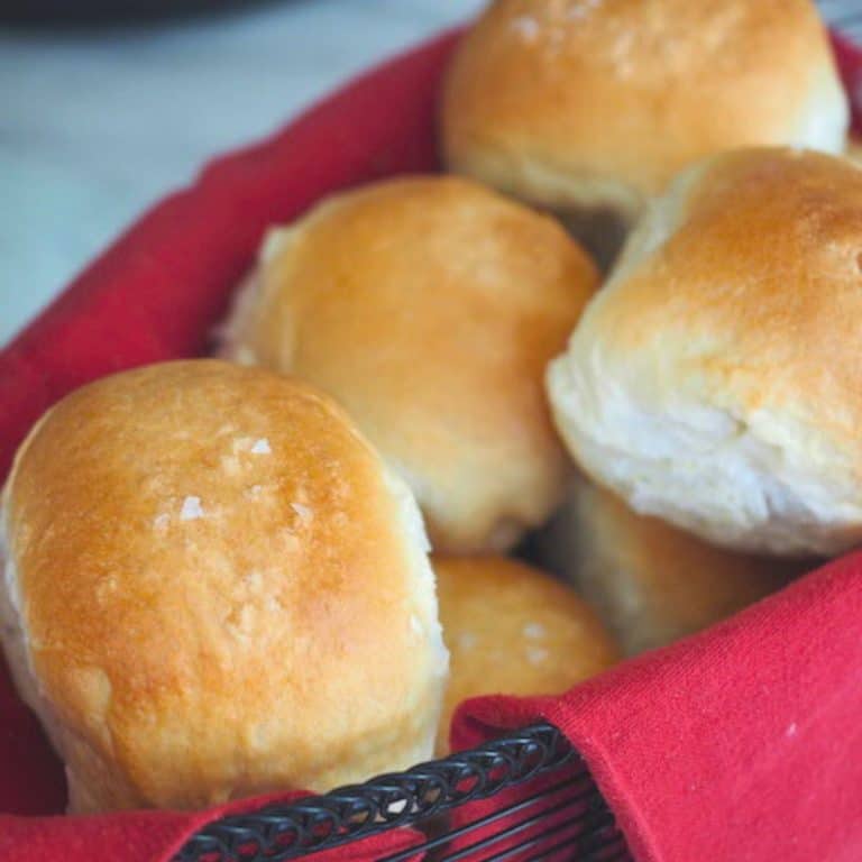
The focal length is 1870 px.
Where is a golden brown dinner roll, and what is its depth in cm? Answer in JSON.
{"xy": [430, 341], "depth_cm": 33.0}
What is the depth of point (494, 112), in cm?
36.6
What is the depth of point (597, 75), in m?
0.356
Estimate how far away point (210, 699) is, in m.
0.269
